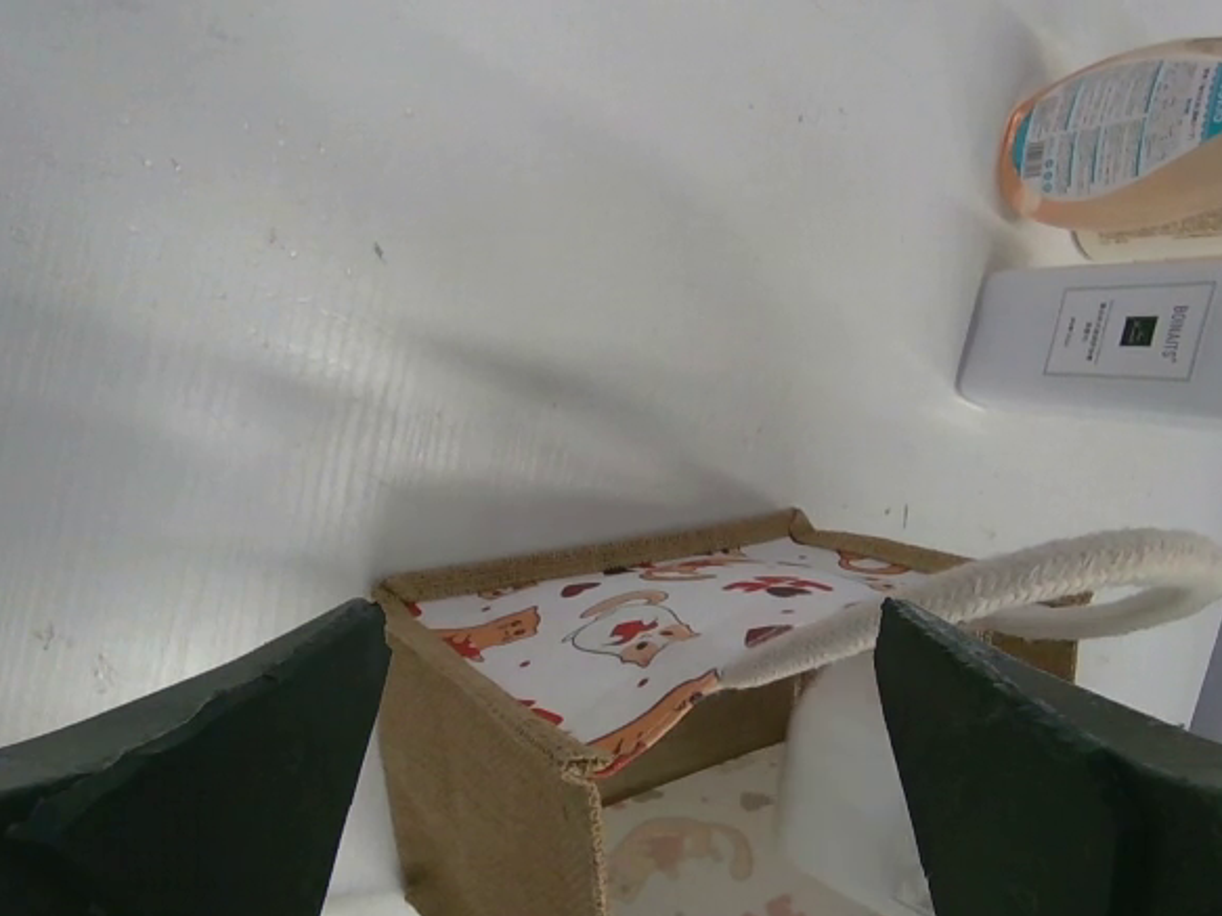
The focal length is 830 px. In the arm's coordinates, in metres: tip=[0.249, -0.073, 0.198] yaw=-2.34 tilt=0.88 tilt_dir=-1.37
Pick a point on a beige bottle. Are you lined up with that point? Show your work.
Beige bottle: pixel (1164, 135)
Where the gripper would land if it went straight down: (353, 483)
Offset right in the image ≈ 0.357 m
Offset up in the image ≈ 0.150 m
Image right, in the arm's axes = (cos(yaw), sin(yaw)) = (cos(-2.34), sin(-2.34)) = (-0.696, -0.718)
Image up, in the arm's axes = (-sin(yaw), cos(yaw)) = (0.718, -0.696)
Move = offset right · image right + offset up · image up = 0.357 · (-0.696, -0.718) + 0.150 · (0.718, -0.696) = (-0.141, -0.361) m
New position = tip + move = (0.249, -0.073) + (-0.141, -0.361) = (0.108, -0.434) m
Length of the move = √((-0.141)² + (-0.361)²) = 0.388 m
Lined up (within 0.02 m)? 0.388 ≥ 0.02, so no
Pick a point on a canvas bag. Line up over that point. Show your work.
Canvas bag: pixel (497, 797)
Where the gripper would land if it went straight down: (353, 483)
Offset right in the image ≈ 0.010 m
Offset up in the image ≈ -0.081 m
Image right, in the arm's axes = (cos(yaw), sin(yaw)) = (cos(-2.34), sin(-2.34)) = (-0.696, -0.718)
Image up, in the arm's axes = (-sin(yaw), cos(yaw)) = (0.718, -0.696)
Move = offset right · image right + offset up · image up = 0.010 · (-0.696, -0.718) + (-0.081) · (0.718, -0.696) = (-0.065, 0.049) m
New position = tip + move = (0.249, -0.073) + (-0.065, 0.049) = (0.184, -0.024) m
Length of the move = √((-0.065)² + 0.049²) = 0.081 m
Lined up before the move (within 0.02 m)? 0.081 ≥ 0.02, so no
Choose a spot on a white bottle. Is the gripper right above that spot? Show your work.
White bottle: pixel (1191, 340)
Where the gripper would land if it went straight down: (353, 483)
Offset right in the image ≈ 0.345 m
Offset up in the image ≈ 0.054 m
Image right, in the arm's axes = (cos(yaw), sin(yaw)) = (cos(-2.34), sin(-2.34)) = (-0.696, -0.718)
Image up, in the arm's axes = (-sin(yaw), cos(yaw)) = (0.718, -0.696)
Move = offset right · image right + offset up · image up = 0.345 · (-0.696, -0.718) + 0.054 · (0.718, -0.696) = (-0.201, -0.285) m
New position = tip + move = (0.249, -0.073) + (-0.201, -0.285) = (0.048, -0.358) m
Length of the move = √((-0.201)² + (-0.285)²) = 0.349 m
Lined up (within 0.02 m)? 0.349 ≥ 0.02, so no
